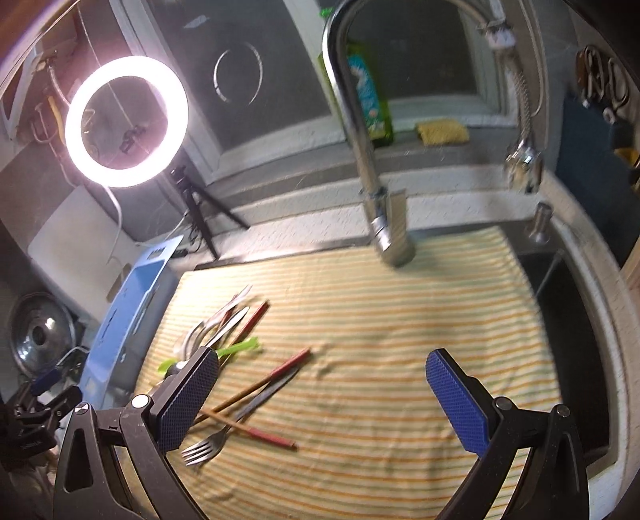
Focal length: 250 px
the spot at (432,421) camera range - 16.3 cm
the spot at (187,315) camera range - 35.3 cm
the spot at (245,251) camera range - 47.3 cm
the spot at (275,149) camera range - 50.7 cm
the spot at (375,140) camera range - 38.6 cm
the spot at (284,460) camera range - 17.8 cm
